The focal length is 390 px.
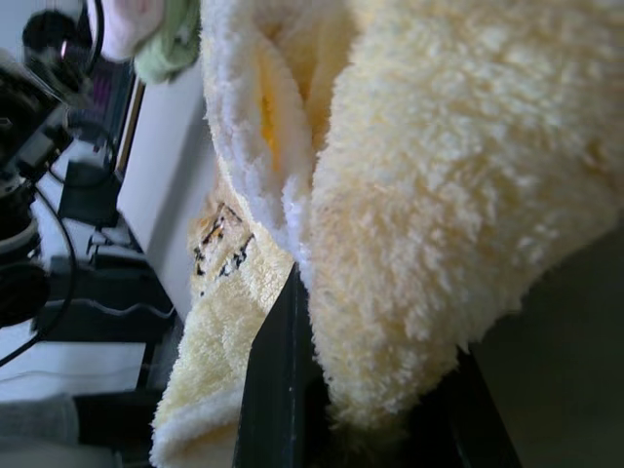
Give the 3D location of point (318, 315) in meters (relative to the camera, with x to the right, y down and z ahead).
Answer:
(0.002, 0.013, 0.060)

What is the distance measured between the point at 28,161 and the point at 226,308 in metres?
0.17

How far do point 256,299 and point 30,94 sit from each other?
18.9cm

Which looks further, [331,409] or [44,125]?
[44,125]

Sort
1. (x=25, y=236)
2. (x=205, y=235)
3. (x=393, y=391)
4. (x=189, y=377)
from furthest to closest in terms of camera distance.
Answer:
1. (x=25, y=236)
2. (x=205, y=235)
3. (x=189, y=377)
4. (x=393, y=391)

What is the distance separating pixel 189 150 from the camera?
338 millimetres

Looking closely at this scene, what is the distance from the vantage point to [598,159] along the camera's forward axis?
63 mm

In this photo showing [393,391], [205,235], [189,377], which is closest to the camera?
[393,391]

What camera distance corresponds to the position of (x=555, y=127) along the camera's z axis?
64 mm

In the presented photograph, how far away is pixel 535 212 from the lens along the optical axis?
0.06 m

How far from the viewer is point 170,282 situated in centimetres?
32.9

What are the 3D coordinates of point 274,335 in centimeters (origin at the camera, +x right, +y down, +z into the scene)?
(-0.5, 1.7, 6.3)

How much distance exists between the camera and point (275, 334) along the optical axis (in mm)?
63

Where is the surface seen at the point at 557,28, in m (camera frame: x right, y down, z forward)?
(0.043, -0.035, 0.066)

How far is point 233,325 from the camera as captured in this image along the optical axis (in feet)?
0.36

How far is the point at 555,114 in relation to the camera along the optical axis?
64 mm

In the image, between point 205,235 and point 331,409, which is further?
point 205,235

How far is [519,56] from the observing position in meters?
0.07

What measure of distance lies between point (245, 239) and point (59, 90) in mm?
158

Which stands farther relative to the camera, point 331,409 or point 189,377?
point 189,377

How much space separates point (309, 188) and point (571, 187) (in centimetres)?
4.4

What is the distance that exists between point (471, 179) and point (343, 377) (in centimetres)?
3.7
